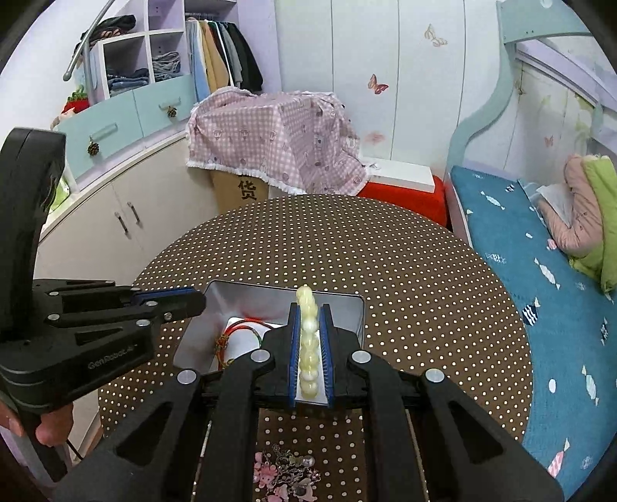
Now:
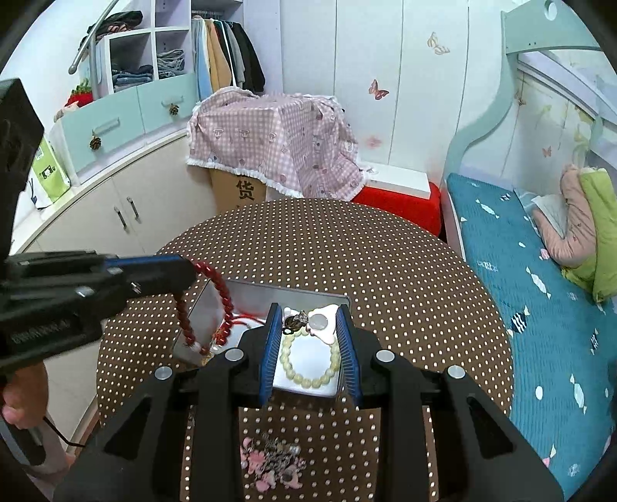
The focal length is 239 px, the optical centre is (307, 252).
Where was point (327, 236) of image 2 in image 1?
[334, 232]
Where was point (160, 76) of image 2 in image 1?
[156, 79]
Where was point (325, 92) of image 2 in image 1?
[324, 88]
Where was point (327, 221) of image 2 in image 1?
[333, 217]
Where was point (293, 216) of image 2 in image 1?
[297, 213]
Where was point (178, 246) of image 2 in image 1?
[178, 249]
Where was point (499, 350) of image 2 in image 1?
[518, 344]
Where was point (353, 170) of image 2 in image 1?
[355, 166]
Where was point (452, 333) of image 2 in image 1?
[469, 329]
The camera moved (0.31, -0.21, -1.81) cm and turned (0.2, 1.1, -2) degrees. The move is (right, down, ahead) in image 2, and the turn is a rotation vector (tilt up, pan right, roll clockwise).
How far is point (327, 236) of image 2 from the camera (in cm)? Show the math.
In image 1: (334, 232)
Lens distortion: small
With the camera's turn undone = (334, 232) rotated by (-0.2, -1.1, 2) degrees = (330, 234)
Shift in x = 330 - 327 = 3 px, too small to triangulate
Estimated depth ≈ 38.3 cm
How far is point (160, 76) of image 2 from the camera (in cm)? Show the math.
In image 1: (156, 79)
Lens distortion: too large to triangulate
Estimated depth ≈ 71.2 cm
